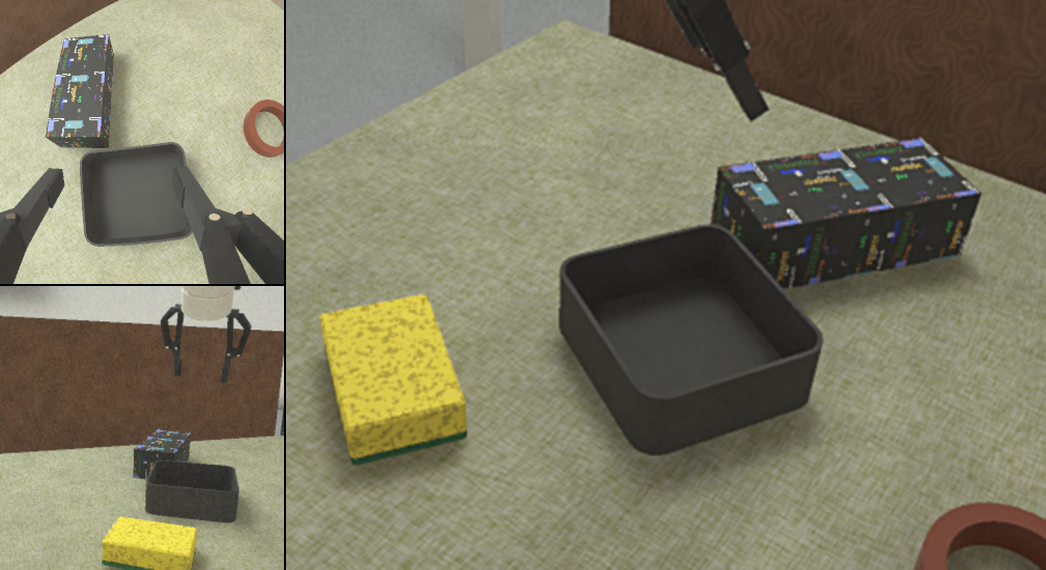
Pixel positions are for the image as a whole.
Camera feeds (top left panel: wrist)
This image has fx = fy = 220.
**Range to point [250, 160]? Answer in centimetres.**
36.3 cm

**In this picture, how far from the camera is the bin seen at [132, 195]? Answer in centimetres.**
35.5 cm

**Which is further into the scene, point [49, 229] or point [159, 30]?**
Point [159, 30]

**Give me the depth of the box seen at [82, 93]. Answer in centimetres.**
33.9 cm

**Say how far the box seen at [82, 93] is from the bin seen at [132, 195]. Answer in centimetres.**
18.1 cm

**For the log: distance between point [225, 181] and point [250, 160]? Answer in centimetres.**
6.1 cm

